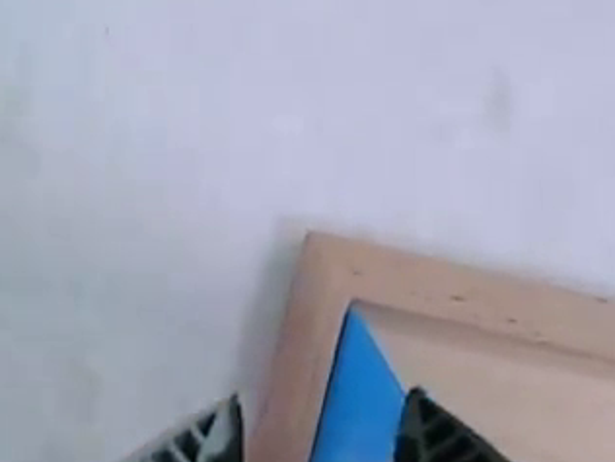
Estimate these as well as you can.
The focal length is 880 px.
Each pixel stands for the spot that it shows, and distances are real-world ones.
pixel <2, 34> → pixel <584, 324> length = 11.3 cm
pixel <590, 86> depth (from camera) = 15.7 cm
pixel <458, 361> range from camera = 14.9 cm
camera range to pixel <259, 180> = 15.5 cm
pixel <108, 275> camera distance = 15.3 cm
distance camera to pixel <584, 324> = 14.5 cm
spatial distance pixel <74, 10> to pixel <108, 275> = 4.8 cm
